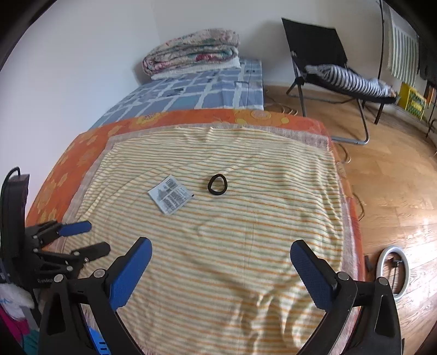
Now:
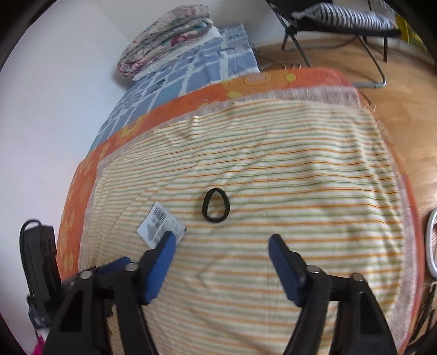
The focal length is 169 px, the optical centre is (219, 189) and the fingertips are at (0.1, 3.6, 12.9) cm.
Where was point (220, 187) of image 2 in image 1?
[222, 174]
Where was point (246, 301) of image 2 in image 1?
[229, 248]
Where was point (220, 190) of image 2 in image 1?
[222, 176]
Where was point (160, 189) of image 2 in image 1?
[174, 168]
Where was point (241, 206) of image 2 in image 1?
[234, 188]
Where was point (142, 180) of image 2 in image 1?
[159, 159]
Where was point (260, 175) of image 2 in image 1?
[250, 174]
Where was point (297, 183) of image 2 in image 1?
[272, 183]
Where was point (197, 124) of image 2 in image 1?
[212, 133]
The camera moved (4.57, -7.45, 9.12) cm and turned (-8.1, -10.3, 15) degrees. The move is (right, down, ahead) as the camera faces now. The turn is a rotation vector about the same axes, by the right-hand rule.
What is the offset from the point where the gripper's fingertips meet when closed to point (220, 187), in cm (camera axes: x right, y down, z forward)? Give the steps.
In image 1: (222, 174)
Lens distortion: small
Without the rotation = (222, 174) rotated by (8.1, 10.3, -15) degrees = (246, 145)
Shift in y = 145 - 187 = -42 px
Pixels from centre = 145 - 189 = -44 px
Depth = (focal length · move down - pixels from centre · move ahead) / shift = (169 · (-7.45) - (-44) · 9.12) / (-42) = (-1259.05 - (-401.28)) / (-42) = -857.77 / (-42) = 20.4 cm
Right of the camera = (x - centre x) · depth / focal length = (220 - 219) · 20.4 / 169 = 0.1 cm
Down from the camera = (y - centre y) · depth / focal length = (187 - 189) · 20.4 / 169 = -0.2 cm
Offset = (right, down, depth) - fingertips = (0.1, -0.2, 20.4) - (0.1, 3.6, 12.9) = (0.0, -3.8, 7.5) cm
Would closing now pinch that exact spot? no
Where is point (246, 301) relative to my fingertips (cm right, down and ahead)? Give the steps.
In image 1: (229, 248)
Lens distortion: too large to triangulate
Estimated depth ≈ 14.4 cm
Right of the camera ≈ 2.8 cm
Down from the camera ≈ 11.5 cm
Offset = (right, down, depth) - fingertips = (2.8, 11.5, 14.4) - (0.1, 3.6, 12.9) = (2.7, 7.9, 1.5) cm
Would closing now pinch that exact spot? no
